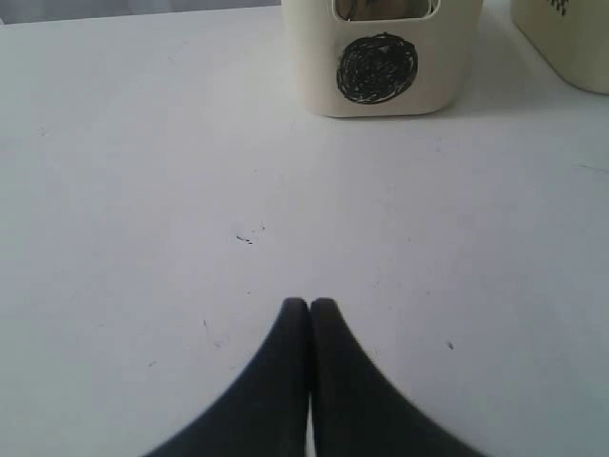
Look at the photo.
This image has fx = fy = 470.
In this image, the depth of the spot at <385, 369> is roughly 9 inches.
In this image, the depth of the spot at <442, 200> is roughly 13 inches.
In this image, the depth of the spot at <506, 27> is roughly 21 inches.
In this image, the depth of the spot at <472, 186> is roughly 13 inches.
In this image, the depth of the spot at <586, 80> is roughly 16 inches.
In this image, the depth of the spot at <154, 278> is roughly 11 inches.
